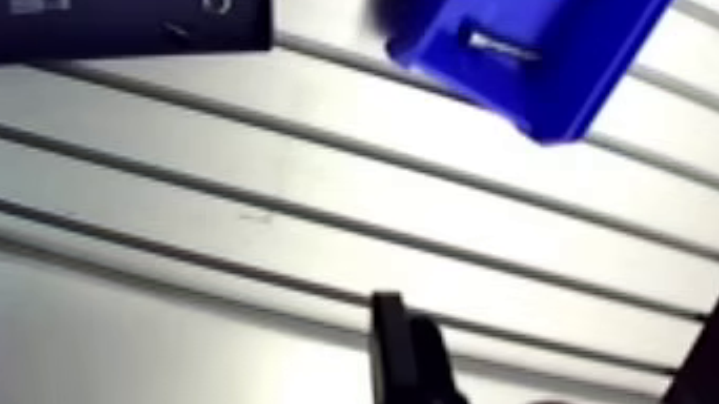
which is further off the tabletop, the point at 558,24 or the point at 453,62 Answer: The point at 453,62
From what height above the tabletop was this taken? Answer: 45.5 centimetres
